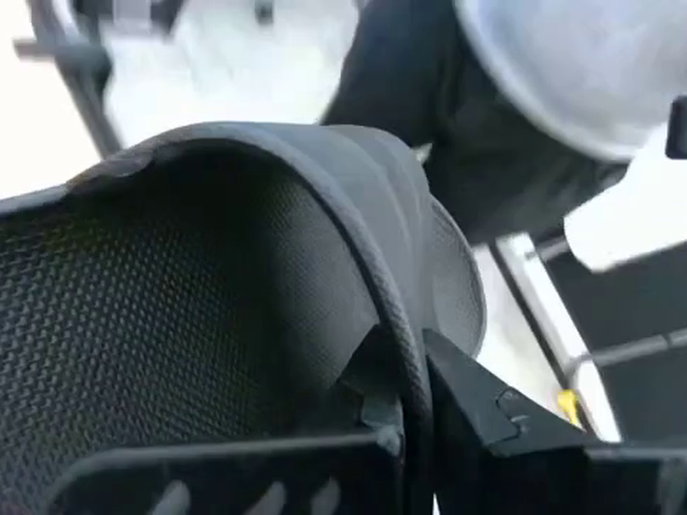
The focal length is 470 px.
**What's the depth to pixel (x=338, y=278)?**
Along the camera's viewing axis, pixel (x=338, y=278) is 146 millimetres out.

**When you look at this photo, can you tell me which of the two, pixel (x=296, y=384) or pixel (x=239, y=65), is positioned farther away from the camera that took it?**
Seen from the camera, of pixel (x=296, y=384) and pixel (x=239, y=65) the further one is pixel (x=239, y=65).

**what depth is the slide at (x=165, y=288) at**
In camera coordinates, the slide at (x=165, y=288) has a depth of 121 millimetres.

